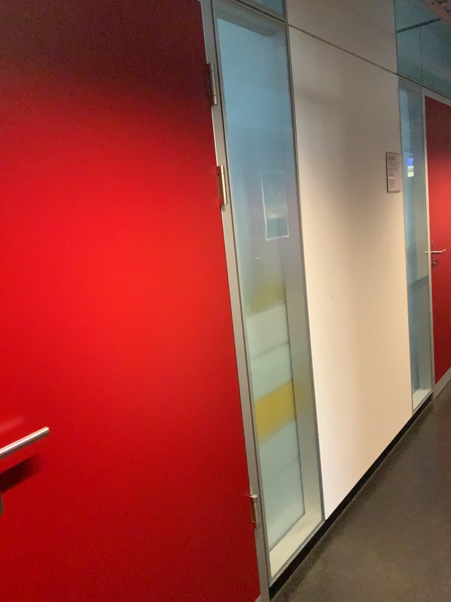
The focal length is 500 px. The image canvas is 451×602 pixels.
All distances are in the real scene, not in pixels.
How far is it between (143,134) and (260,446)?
1.30 m

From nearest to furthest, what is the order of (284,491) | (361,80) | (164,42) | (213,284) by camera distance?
(164,42), (213,284), (284,491), (361,80)

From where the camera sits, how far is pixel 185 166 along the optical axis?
1.48m

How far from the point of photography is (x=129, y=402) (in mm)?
1318

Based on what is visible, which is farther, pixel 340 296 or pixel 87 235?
pixel 340 296

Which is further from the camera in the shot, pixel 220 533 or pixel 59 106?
pixel 220 533

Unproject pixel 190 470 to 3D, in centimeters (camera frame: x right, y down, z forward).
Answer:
(-10, 53, 152)

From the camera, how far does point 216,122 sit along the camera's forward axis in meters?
1.59

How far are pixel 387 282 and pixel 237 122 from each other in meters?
1.42

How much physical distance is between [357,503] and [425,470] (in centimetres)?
49

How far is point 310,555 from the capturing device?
2.12 meters

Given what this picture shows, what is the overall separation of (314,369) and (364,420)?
0.63 metres

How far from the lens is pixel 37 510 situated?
3.63 feet

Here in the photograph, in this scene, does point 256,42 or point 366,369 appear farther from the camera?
point 366,369

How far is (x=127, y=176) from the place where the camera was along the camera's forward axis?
1291mm

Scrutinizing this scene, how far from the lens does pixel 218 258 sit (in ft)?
5.33

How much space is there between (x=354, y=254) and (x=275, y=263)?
609mm

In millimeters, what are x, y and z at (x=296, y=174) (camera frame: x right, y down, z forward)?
(289, -486, 2018)

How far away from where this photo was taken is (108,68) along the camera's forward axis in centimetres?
123

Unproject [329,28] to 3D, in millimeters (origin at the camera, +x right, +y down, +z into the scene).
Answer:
(458, -1166, 2191)

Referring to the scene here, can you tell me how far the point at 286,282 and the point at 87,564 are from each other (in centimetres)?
124

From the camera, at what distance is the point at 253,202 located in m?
2.04

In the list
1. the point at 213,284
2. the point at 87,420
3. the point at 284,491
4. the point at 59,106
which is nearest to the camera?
the point at 59,106
